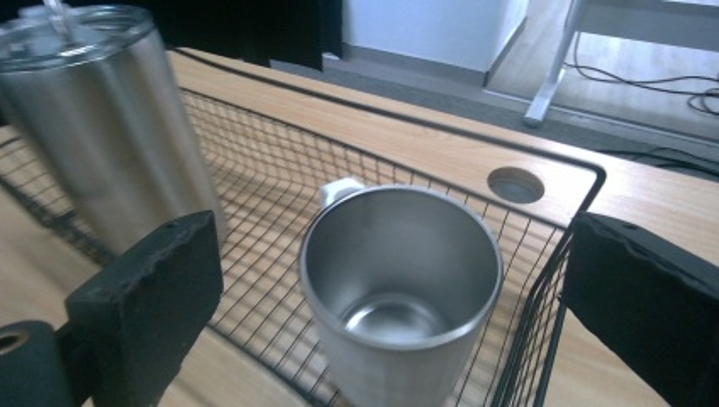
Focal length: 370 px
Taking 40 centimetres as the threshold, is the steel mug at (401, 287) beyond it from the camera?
no
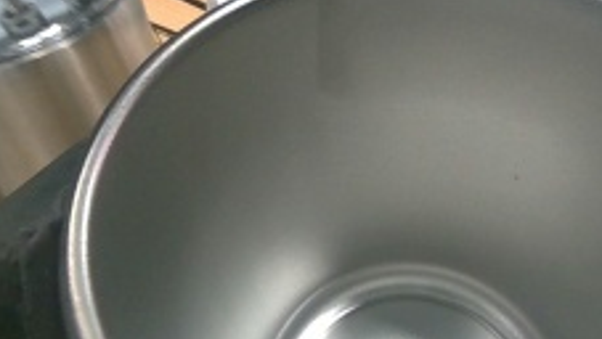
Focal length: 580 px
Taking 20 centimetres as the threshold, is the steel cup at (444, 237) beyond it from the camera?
no
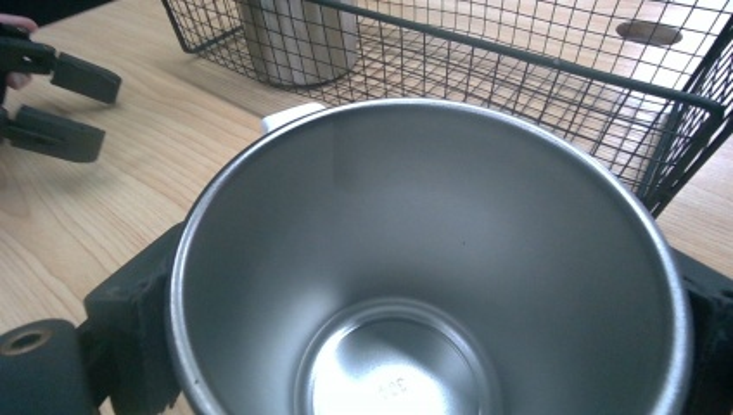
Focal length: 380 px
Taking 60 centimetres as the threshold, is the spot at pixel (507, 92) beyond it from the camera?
no
